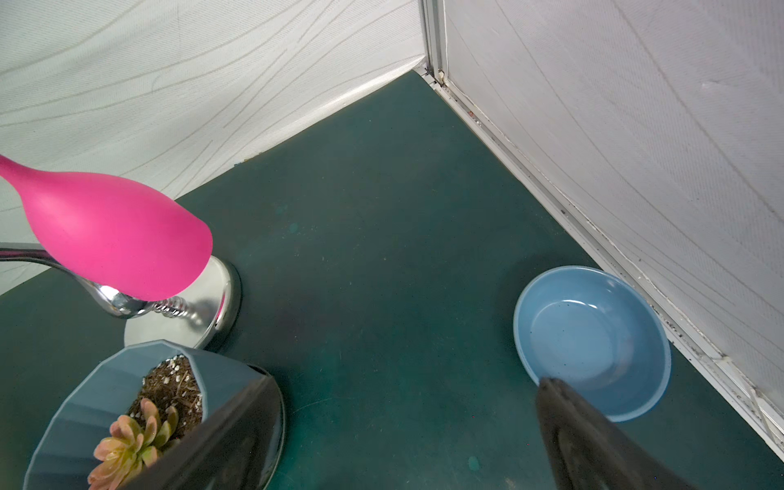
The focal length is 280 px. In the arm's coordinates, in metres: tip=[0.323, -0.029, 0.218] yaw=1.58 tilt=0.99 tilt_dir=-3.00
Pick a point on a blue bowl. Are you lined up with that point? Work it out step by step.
Blue bowl: pixel (591, 339)
Where the gripper would land if lowered vertically: (442, 406)
Gap right in the image ≈ 0.148 m
Gap up in the image ≈ 0.054 m
Image right, in the arm's axes = (cos(yaw), sin(yaw)) = (cos(1.58), sin(1.58)) = (-0.009, 1.000)
Image up, in the arm's axes = (-sin(yaw), cos(yaw)) = (-1.000, -0.009)
Move = gap right · image right + gap up · image up = 0.148 · (-0.009, 1.000) + 0.054 · (-1.000, -0.009) = (-0.055, 0.148) m
Goal = tip + move = (0.323, -0.029) + (-0.055, 0.148) = (0.268, 0.119) m
Distance to move = √((-0.055)² + 0.148²) = 0.158 m
Lined up (within 0.02 m)? 0.158 ≥ 0.02, so no
